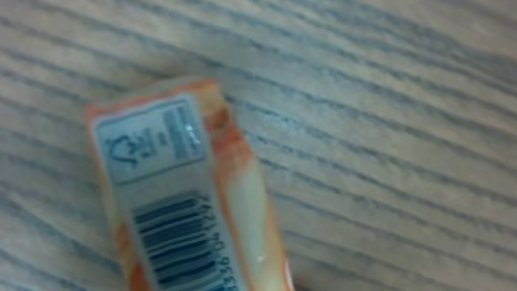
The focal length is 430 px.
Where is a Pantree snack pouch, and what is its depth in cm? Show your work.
Position in the image: (187, 203)
Edges: (128, 279), (279, 236)
Span in pixels = √((279 - 128)² + (279 - 236)²) = 157 px
Physical span ≈ 2.7 cm
Distance from the camera = focal length × physical span / span in pixels = 430 × 2.7 / 157 = 7.4 cm
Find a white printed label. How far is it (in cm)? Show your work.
Position in the image: (151, 138)
Edges: (133, 240), (223, 215)
Span in pixels = √((223 - 133)² + (240 - 215)²) = 93 px
Physical span ≈ 1.6 cm
Distance from the camera = focal length × physical span / span in pixels = 430 × 1.6 / 93 = 7.4 cm
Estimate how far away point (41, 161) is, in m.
0.12
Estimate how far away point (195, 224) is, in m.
0.07
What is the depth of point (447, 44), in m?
0.13
